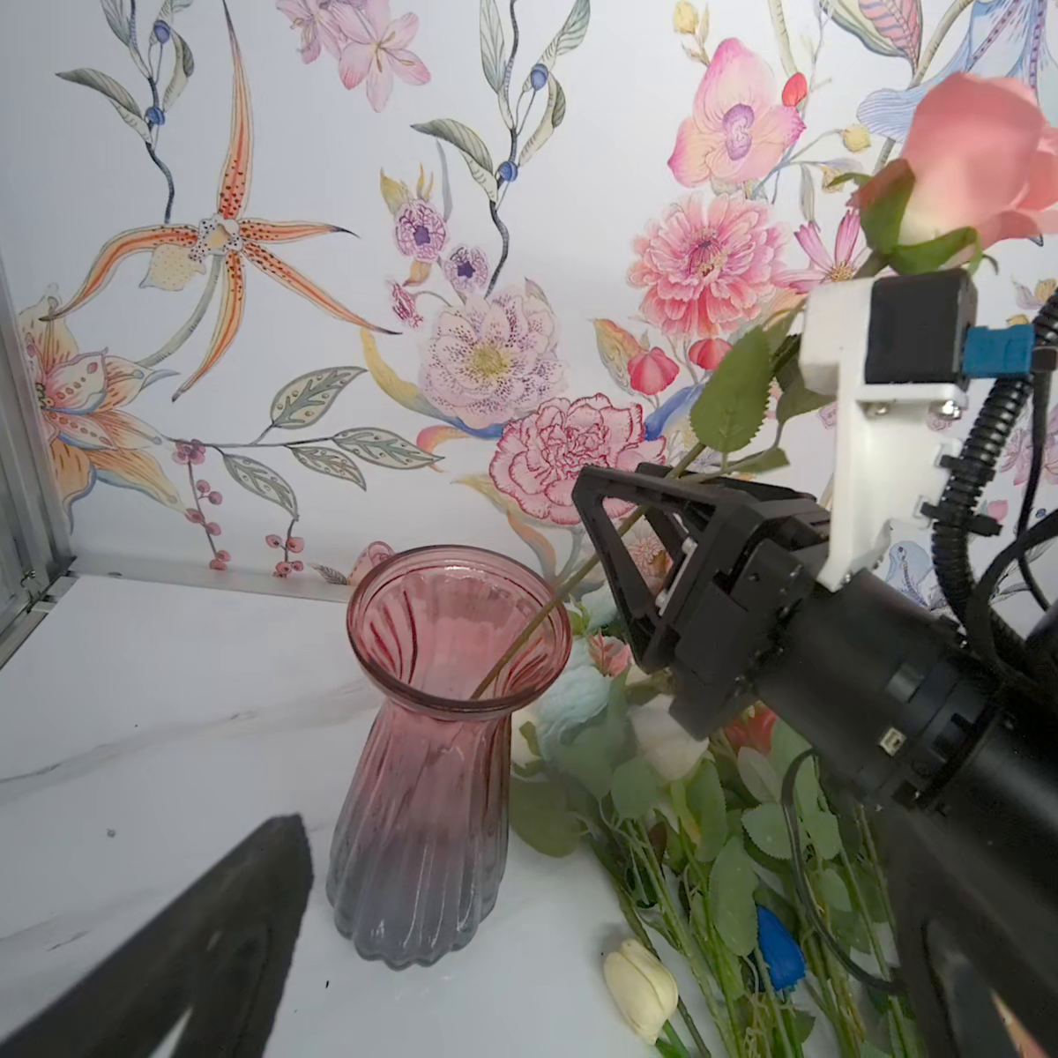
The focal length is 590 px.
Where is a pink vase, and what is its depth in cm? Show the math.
Location: (444, 604)
Opposite edges: (432, 963), (465, 546)
Span in pixels = √((465 − 432)² + (963 − 546)²) = 418 px
Physical span ≈ 22.2 cm
Depth = focal length × physical span / span in pixels = 590 × 22.2 / 418 = 31.3 cm
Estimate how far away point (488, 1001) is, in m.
0.34
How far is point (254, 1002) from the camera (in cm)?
8.3
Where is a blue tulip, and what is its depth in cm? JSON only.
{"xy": [779, 949], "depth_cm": 36.4}
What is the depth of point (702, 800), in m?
0.40
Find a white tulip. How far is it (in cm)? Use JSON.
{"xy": [638, 982], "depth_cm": 33.2}
